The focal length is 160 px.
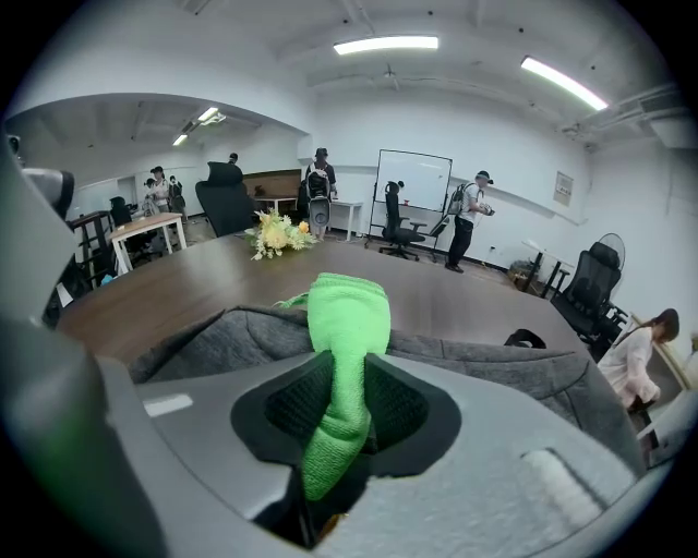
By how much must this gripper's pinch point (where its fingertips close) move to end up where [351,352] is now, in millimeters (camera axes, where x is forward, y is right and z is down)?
(-9, 7, -3)

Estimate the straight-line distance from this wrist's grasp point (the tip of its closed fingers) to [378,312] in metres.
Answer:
0.038

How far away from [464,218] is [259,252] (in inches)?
95.32

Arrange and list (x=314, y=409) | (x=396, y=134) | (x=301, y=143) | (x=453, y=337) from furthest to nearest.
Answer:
(x=301, y=143)
(x=396, y=134)
(x=453, y=337)
(x=314, y=409)

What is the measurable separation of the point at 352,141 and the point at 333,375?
358.8 centimetres

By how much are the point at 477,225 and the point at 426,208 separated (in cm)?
100.3

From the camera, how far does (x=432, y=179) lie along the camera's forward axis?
87.84 inches

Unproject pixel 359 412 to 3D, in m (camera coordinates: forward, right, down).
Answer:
(0.088, 0.005, 0.092)

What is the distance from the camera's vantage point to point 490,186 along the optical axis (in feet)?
6.826

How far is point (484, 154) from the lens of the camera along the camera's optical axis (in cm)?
188.9

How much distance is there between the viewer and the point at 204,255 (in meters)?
0.389

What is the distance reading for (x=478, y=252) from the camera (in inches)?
101.76

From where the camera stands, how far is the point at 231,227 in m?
1.004

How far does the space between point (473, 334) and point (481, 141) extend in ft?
11.021

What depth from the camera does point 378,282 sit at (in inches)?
13.73

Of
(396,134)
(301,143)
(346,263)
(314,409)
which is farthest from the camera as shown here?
(301,143)

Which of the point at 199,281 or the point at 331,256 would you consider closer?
the point at 199,281

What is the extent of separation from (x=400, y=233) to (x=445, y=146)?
181.0cm

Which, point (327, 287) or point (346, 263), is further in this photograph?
point (346, 263)

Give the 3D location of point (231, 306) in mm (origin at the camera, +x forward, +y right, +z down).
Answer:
(233, -196, 57)

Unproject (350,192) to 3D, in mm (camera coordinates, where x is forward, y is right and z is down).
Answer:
(3144, -8, -1624)

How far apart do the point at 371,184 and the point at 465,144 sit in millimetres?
1821

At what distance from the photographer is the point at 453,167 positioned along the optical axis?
7.257 feet

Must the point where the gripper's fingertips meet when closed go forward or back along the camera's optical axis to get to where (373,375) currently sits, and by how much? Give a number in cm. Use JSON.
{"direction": "back", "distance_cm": 1.9}

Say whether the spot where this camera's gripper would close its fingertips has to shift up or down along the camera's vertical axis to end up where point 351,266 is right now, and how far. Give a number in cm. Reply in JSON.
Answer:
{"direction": "up", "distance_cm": 6.8}

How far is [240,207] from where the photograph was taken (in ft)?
3.589

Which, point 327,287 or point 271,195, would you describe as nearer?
point 327,287
